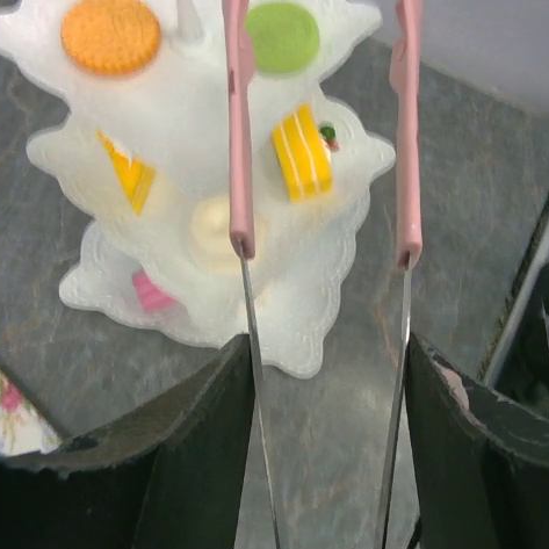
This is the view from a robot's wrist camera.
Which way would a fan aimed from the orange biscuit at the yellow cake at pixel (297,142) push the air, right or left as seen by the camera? right
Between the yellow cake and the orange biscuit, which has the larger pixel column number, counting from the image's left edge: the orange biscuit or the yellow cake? the yellow cake
